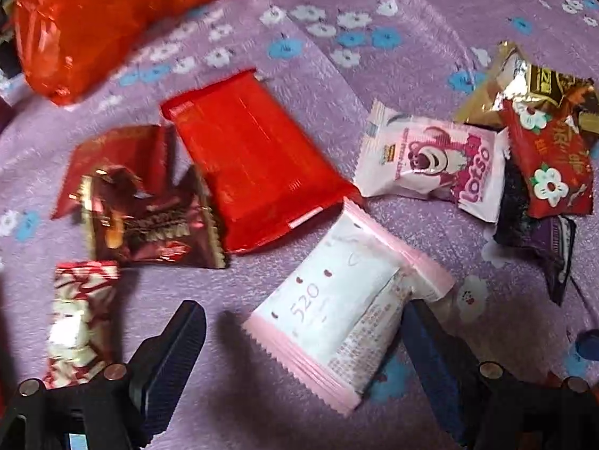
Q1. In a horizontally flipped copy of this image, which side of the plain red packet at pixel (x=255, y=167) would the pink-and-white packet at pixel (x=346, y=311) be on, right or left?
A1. left

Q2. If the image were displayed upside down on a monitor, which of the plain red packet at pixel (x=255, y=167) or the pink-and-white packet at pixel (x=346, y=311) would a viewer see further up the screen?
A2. the pink-and-white packet

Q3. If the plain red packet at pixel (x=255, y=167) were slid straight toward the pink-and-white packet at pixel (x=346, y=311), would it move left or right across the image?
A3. right

